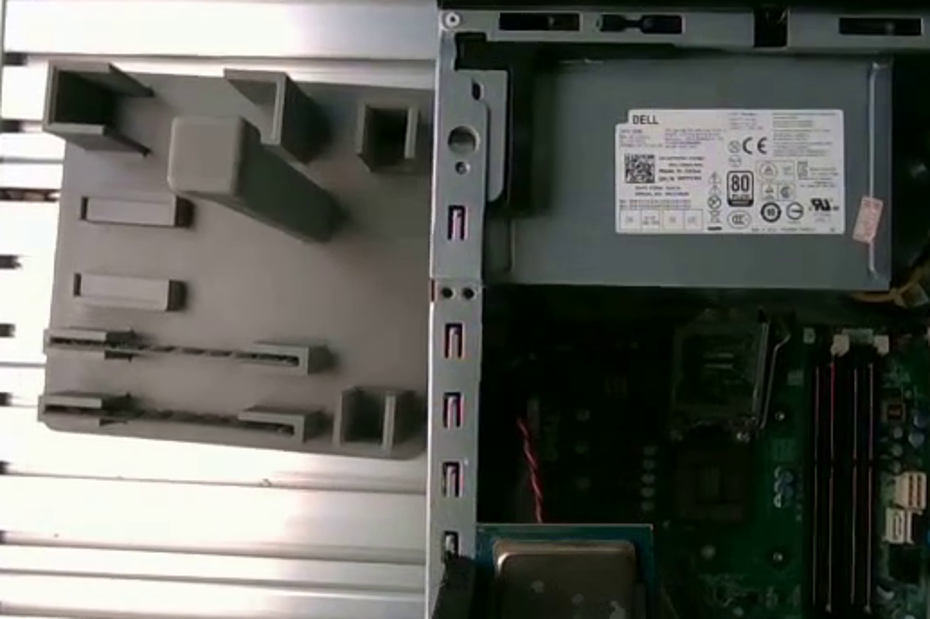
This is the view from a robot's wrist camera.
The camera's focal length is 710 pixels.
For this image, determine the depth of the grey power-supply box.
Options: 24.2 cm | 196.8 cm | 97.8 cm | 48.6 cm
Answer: 24.2 cm
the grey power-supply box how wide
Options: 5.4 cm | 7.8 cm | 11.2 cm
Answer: 7.8 cm
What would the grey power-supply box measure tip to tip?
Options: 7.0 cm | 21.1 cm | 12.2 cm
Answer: 12.2 cm
